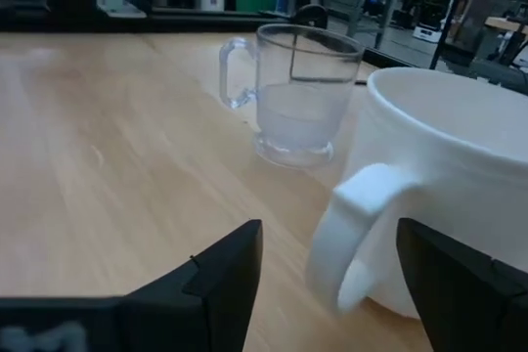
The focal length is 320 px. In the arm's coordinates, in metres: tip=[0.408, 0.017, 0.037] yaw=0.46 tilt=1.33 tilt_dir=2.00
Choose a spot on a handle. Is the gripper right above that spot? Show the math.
Handle: at (363, 196)
Where the gripper would land: (308, 317)
Gap right in the image: about 0.004 m
Gap up in the image: about -0.010 m (as if seen from straight overhead; perspective puts the point's pixel above the landing spot)
Image right, in the arm's axes = (cos(yaw), sin(yaw)) = (cos(0.46), sin(0.46)) = (0.896, 0.444)
Image up, in the arm's axes = (-sin(yaw), cos(yaw)) = (-0.444, 0.896)
Move = gap right * image right + gap up * image up = 0.004 * (0.896, 0.444) + (-0.010) * (-0.444, 0.896) = (0.008, -0.007) m
New position = tip + move = (0.408, 0.017) + (0.008, -0.007) = (0.416, 0.010) m
Distance to move = sqrt(0.008^2 + (-0.007)^2) = 0.011 m
Lined up (within 0.02 m)? 0.011 < 0.02, so yes
